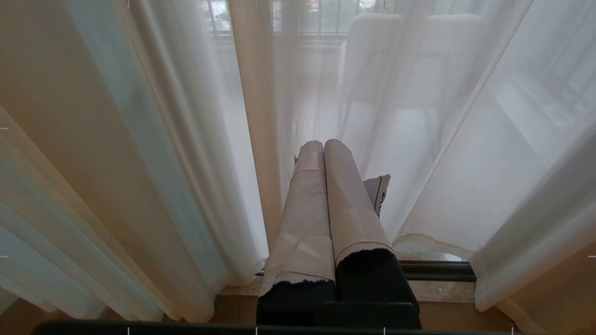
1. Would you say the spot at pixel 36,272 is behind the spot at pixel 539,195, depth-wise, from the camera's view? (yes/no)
yes
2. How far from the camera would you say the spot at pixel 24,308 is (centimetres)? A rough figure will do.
104
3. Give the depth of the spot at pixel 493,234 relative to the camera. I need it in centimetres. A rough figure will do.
87
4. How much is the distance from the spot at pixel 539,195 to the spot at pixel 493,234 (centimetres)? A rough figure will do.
20
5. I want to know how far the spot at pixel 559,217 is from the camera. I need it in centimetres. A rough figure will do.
68
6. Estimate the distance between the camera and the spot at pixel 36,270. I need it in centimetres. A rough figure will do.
95
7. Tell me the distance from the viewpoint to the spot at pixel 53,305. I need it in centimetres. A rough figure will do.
102
